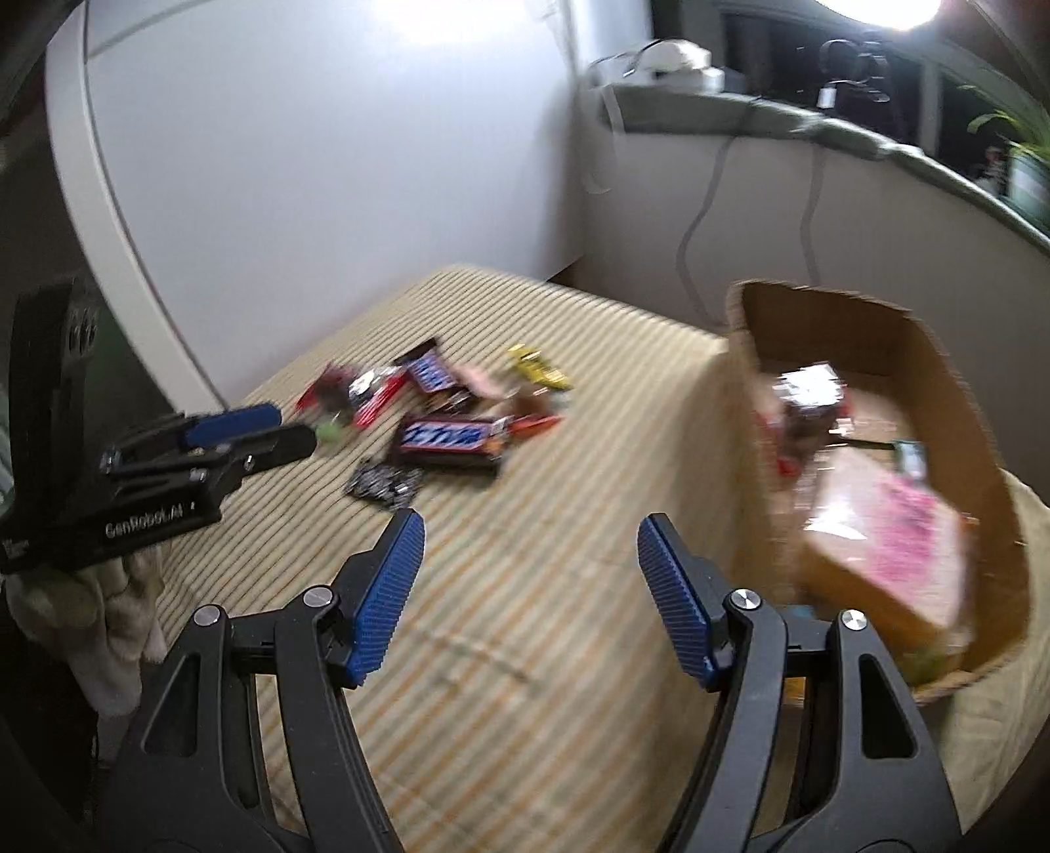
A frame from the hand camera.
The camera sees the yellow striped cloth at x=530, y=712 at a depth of 13.8 cm.
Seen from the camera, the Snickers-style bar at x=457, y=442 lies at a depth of 23.2 cm.
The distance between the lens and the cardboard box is 23.2 cm.
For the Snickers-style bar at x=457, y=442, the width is 3.3 cm.
